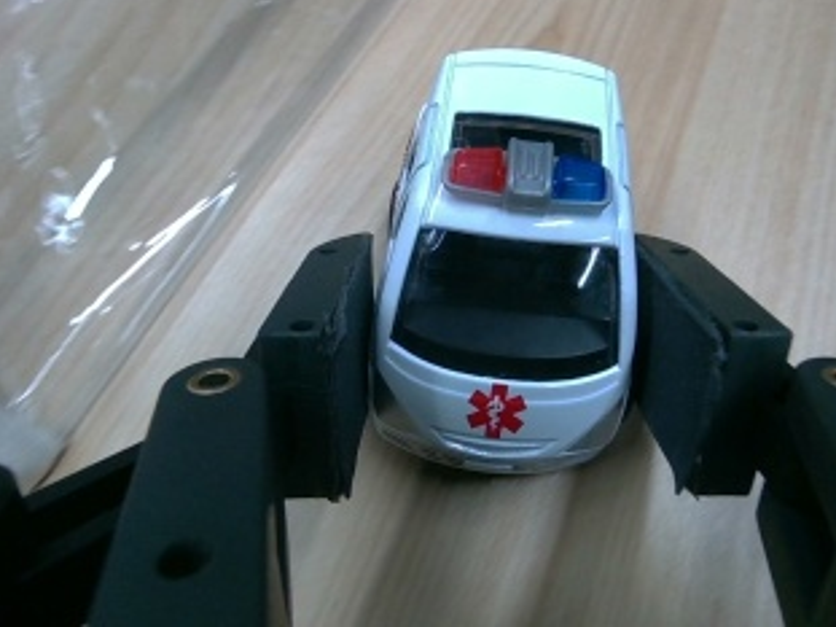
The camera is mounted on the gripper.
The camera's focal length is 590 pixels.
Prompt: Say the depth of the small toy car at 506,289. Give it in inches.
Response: 3.5 inches

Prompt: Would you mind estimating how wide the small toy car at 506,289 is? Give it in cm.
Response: 3.7 centimeters

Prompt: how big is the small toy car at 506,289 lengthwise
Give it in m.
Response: 0.071 meters

